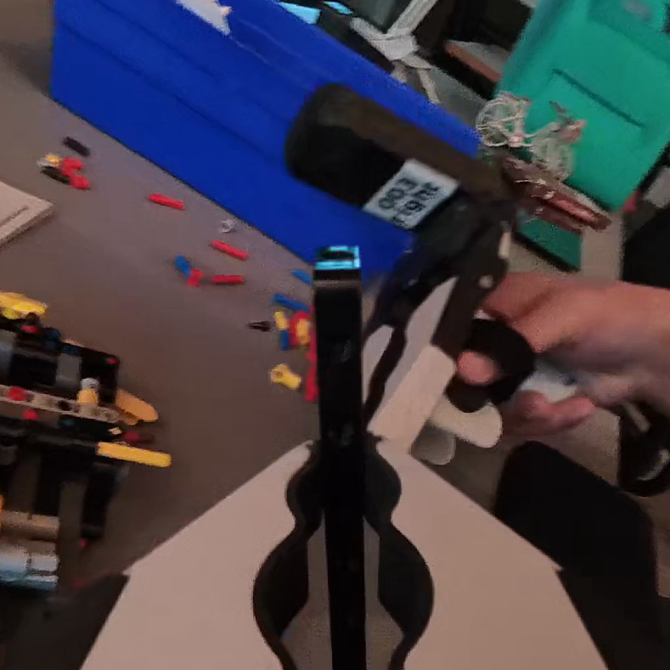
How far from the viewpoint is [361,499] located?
13.0cm

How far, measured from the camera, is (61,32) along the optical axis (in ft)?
1.764

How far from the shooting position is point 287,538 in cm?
9.8

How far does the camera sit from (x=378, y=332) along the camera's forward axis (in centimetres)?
34.8

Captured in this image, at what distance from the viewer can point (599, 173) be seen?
134.1cm

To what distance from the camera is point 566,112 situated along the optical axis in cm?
128.6

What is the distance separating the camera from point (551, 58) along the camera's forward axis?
1303 mm

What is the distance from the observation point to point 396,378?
0.285 meters

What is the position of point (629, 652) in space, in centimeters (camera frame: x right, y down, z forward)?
(3.6, 3.8, 7.4)

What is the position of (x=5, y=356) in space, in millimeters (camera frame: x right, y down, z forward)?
(-122, 12, 266)

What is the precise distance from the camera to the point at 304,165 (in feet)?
1.128

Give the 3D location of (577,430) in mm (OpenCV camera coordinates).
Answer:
(185, 77, 504)
